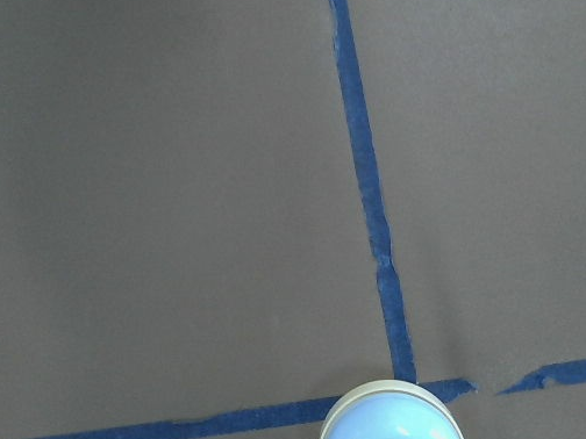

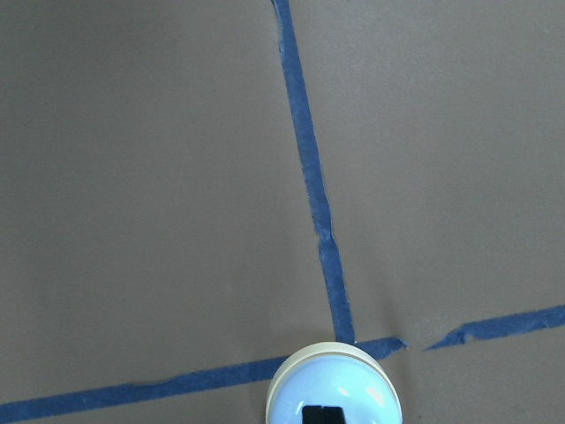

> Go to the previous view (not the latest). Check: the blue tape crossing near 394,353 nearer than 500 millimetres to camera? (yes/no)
yes
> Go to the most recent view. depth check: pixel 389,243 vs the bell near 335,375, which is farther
pixel 389,243
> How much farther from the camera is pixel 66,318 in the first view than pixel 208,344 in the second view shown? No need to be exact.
50 millimetres
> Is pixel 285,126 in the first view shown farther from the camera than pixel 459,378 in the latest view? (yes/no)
yes
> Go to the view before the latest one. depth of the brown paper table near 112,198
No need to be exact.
261 millimetres
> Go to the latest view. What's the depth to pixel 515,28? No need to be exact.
219 millimetres
